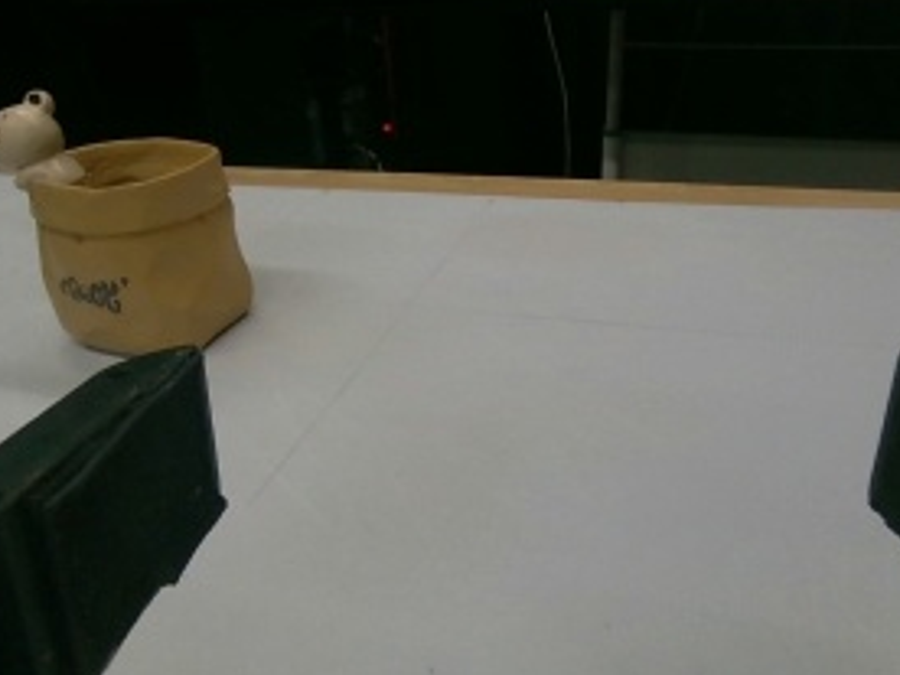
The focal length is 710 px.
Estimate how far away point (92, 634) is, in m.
0.068
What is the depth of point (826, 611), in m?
0.179
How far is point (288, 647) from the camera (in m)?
0.179
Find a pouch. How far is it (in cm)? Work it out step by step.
Position in the image: (138, 242)
Endpoints: (41, 267), (234, 221)
Span in the image = √((234 - 41)² + (267 - 221)²) = 198 px
Physical span ≈ 8.1 cm
Depth = focal length × physical span / span in the image = 710 × 8.1 / 198 = 29.0 cm
